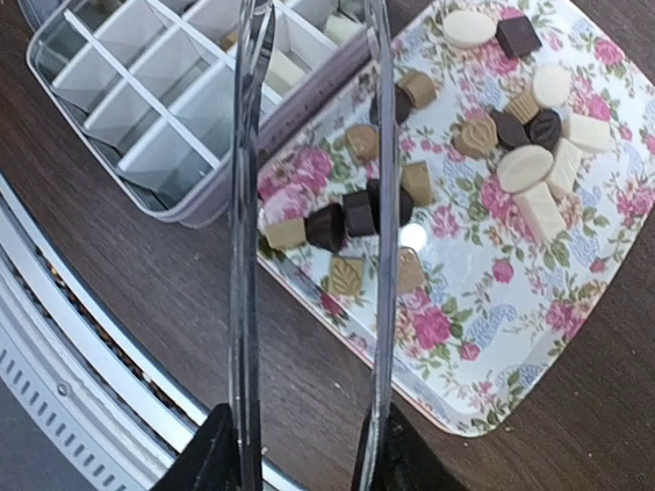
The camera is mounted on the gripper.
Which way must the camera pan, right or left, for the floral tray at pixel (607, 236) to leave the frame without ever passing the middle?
left

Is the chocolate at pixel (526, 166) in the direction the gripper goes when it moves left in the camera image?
no

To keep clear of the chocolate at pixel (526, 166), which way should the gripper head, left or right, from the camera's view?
left

